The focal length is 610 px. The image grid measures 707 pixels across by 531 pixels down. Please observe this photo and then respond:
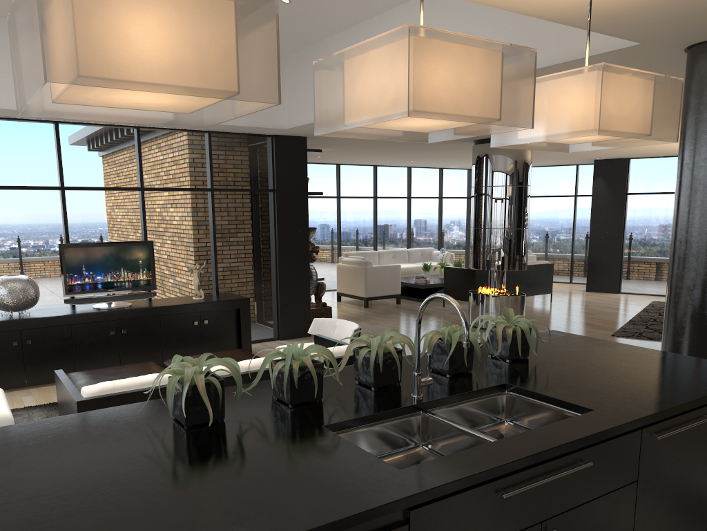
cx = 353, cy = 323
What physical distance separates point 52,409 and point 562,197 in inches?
479

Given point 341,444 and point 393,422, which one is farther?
point 393,422

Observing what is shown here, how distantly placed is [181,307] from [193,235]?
3.90 ft

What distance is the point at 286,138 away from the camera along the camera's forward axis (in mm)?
8022

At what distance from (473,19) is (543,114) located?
2734 millimetres

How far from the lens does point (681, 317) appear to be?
12.8ft

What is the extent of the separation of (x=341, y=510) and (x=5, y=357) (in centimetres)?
572

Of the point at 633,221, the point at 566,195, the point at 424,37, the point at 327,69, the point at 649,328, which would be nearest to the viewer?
the point at 424,37

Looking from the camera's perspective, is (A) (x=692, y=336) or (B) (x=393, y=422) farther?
(A) (x=692, y=336)

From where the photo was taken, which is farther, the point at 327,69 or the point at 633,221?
the point at 633,221

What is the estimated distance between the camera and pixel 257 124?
7192 millimetres

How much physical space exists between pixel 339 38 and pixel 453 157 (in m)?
5.83

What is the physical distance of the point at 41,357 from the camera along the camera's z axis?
6232mm

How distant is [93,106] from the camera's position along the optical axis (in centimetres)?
172

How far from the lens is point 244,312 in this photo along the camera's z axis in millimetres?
7313

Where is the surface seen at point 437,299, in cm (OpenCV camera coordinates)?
(166, -48, 1208)

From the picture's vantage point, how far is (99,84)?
1.31 meters

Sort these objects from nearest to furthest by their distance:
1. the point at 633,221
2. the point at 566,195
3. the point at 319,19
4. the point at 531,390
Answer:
the point at 531,390 → the point at 319,19 → the point at 633,221 → the point at 566,195

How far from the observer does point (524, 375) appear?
8.62ft

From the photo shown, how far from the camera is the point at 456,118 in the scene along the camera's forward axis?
1.87 metres

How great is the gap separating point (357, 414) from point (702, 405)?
1.35 m

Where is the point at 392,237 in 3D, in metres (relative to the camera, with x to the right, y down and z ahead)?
(0.91, -2.02, 14.29)

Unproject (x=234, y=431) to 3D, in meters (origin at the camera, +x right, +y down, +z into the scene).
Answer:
(-0.39, 0.35, 2.00)
